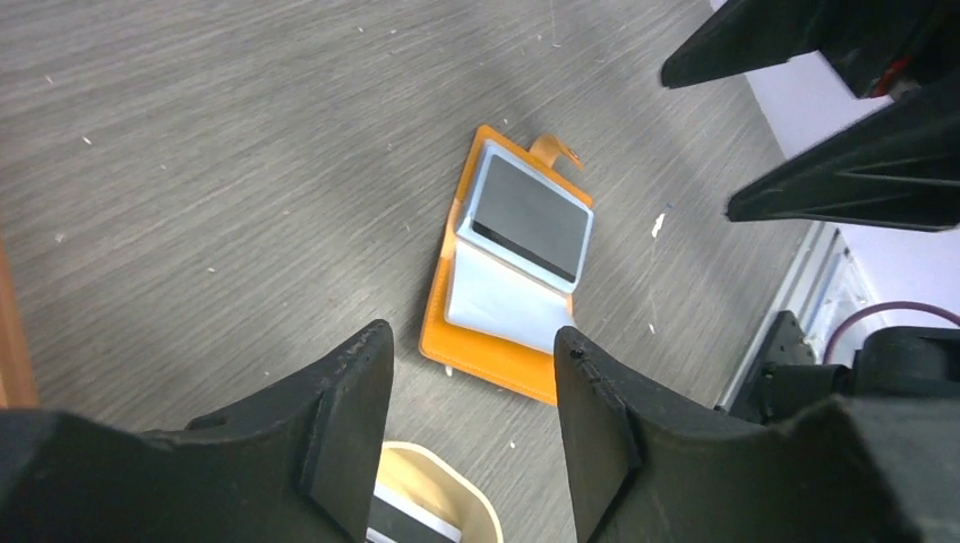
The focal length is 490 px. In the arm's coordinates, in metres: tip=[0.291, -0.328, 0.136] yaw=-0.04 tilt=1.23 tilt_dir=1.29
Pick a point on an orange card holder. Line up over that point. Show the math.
Orange card holder: at (495, 359)
Where the gripper would land: (344, 365)
Error right in the picture ≈ 0.077 m
Error up in the picture ≈ 0.006 m
Picture right, in the arm's axes = (cos(yaw), sin(yaw)) = (cos(-0.04), sin(-0.04)) = (0.999, -0.040)
Picture up, in the arm's axes = (-sin(yaw), cos(yaw)) = (0.040, 0.999)
Move = error right × picture right + error up × picture up = 0.077 × (0.999, -0.040) + 0.006 × (0.040, 0.999) = (0.077, 0.003) m
New position = tip + move = (0.291, -0.328) + (0.077, 0.003) = (0.368, -0.325) m
Distance to move = √(0.077² + 0.003²) = 0.077 m
Lined up to begin with (within 0.02 m)? 0.077 ≥ 0.02, so no
